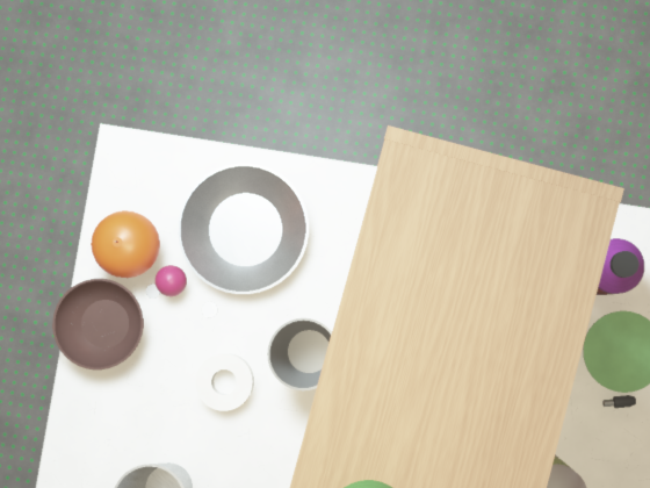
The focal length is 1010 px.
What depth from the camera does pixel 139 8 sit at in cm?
198.4

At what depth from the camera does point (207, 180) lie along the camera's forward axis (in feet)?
4.215

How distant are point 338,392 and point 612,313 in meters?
0.564

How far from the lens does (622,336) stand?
1.255m

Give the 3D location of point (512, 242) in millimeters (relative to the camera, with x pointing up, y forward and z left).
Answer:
(1, 817, -153)

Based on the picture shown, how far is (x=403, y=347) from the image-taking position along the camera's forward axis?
32.16 inches

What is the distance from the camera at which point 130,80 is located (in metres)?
1.975

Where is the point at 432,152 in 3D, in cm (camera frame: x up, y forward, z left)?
(7.5, 82.6, -8.8)

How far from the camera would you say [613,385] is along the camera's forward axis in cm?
125.2

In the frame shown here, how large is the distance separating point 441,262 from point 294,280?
0.492 metres

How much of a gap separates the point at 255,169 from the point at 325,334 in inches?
8.91

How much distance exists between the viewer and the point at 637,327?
125.5cm

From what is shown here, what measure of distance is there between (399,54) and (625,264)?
92.6cm

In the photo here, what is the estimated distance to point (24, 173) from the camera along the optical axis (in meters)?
1.976

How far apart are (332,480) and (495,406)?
5.66 inches

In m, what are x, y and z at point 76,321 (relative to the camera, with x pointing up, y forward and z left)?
(-0.098, 1.299, 0.315)

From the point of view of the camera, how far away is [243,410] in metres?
1.284
